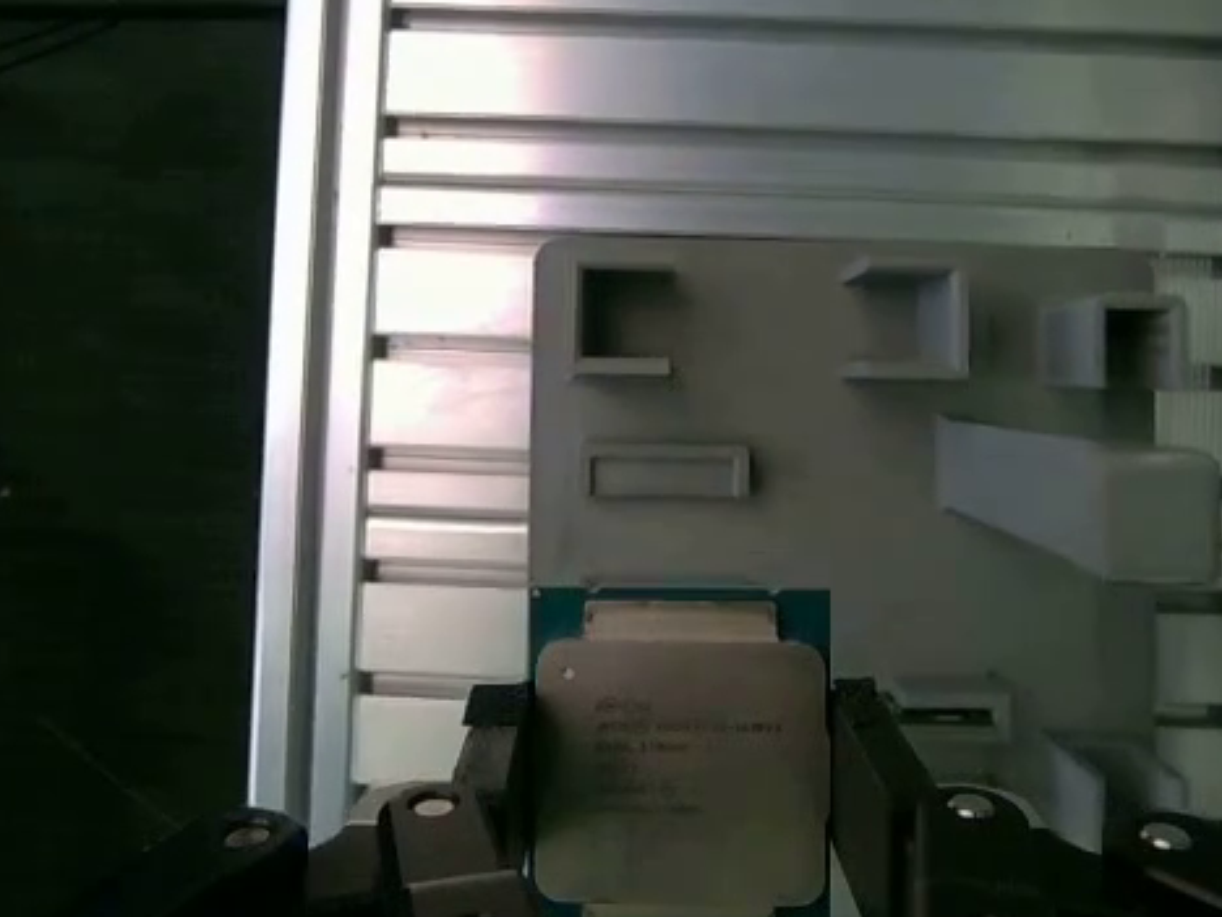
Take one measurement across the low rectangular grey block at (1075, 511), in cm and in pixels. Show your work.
Physical span ≈ 2.7 cm
Opposite edges: (1069, 560), (1085, 441)
Span in pixels = √((1085 − 1069)² + (560 − 441)²) = 120 px
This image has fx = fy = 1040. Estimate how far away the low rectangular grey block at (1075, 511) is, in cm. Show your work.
Distance from the camera = focal length × physical span ÷ span in pixels = 1040 × 2.7 ÷ 120 = 23.4 cm
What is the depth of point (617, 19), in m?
0.378
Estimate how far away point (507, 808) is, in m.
0.123
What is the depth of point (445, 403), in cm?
37.2
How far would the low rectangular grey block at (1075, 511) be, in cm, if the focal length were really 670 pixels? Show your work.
Distance from the camera = focal length × physical span ÷ span in pixels = 670 × 2.7 ÷ 120 = 15.1 cm
